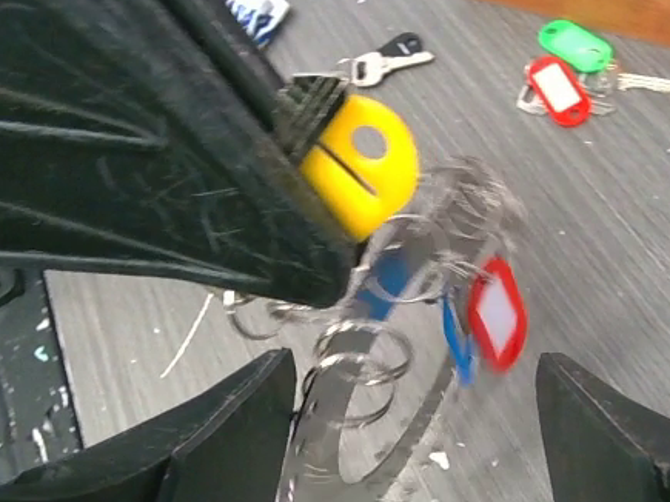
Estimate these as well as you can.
[request] Looking at the picture, what's the actual width of the red-tagged key at pixel (566,100)? Roughly is fine.
[reply] 22 mm.
[request] The yellow tag: how wide? Roughly is fine.
[reply] 18 mm.
[request] the depth at the green key at pixel (562,39)? Roughly is fine.
[reply] 351 mm.
[request] When you look at this picture and think about how far things are from the camera, which would you say is nearer, the red-tagged key at pixel (566,100) or the yellow tag?
[reply] The yellow tag.
